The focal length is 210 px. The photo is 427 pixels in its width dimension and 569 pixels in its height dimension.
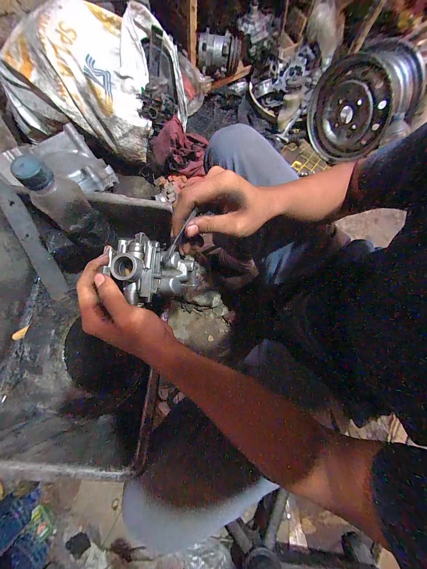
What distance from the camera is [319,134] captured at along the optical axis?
0.939 m

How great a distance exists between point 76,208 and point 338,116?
1.054 metres

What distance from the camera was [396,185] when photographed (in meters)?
0.332

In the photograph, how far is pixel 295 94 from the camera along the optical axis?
34.73 inches

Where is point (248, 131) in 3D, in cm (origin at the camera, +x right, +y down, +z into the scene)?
(6.6, -29.8, 40.4)

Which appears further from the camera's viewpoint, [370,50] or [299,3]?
[299,3]

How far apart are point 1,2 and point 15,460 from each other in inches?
59.31

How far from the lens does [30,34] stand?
58.6 centimetres

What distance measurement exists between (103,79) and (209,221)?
2.685ft

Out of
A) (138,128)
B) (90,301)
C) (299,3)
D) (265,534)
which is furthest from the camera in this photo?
(299,3)

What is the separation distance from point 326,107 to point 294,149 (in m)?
0.181

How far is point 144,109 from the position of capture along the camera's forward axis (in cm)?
69.2

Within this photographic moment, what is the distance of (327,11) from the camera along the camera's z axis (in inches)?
36.22

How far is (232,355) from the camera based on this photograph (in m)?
0.738

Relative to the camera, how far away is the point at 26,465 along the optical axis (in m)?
0.241

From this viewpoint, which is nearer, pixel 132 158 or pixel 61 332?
pixel 61 332

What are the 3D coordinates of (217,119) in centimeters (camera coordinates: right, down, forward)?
(1.5, -81.0, 100.9)

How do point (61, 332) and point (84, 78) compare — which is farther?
point (84, 78)

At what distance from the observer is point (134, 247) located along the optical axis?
24.4cm

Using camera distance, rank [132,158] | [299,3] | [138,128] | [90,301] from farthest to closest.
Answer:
[299,3]
[132,158]
[138,128]
[90,301]

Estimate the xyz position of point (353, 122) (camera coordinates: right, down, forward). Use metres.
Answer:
(0.546, -0.644, 0.841)

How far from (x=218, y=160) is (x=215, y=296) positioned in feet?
1.571

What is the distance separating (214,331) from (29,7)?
57.28 inches
